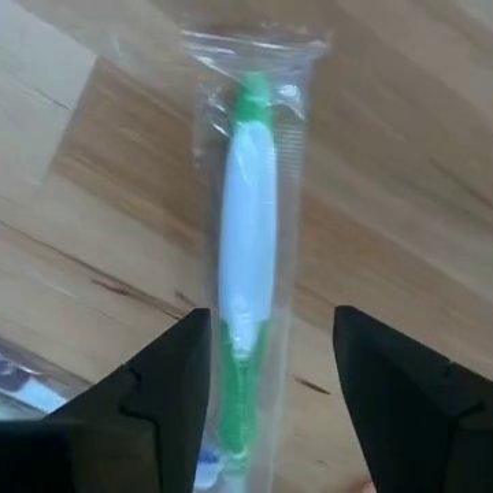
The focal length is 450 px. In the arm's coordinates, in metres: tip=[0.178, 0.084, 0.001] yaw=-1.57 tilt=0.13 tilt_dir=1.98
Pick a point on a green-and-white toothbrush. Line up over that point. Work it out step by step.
Green-and-white toothbrush: at (247, 259)
Spot straight below the gripper: (282, 294)
Gap right in the image ≈ -0.009 m
Gap up in the image ≈ 0.013 m
Image right, in the arm's axes = (cos(yaw), sin(yaw)) = (cos(-1.57), sin(-1.57)) = (0.001, -1.000)
Image up, in the arm's axes = (-sin(yaw), cos(yaw)) = (1.000, 0.001)
Move = gap right · image right + gap up · image up = -0.009 · (0.001, -1.000) + 0.013 · (1.000, 0.001) = (0.013, 0.009) m
New position = tip + move = (0.178, 0.084) + (0.013, 0.009) = (0.191, 0.093) m
Length of the move = √(0.013² + 0.009²) = 0.016 m
Lined up to begin with (within 0.02 m)? 0.016 < 0.02, so yes
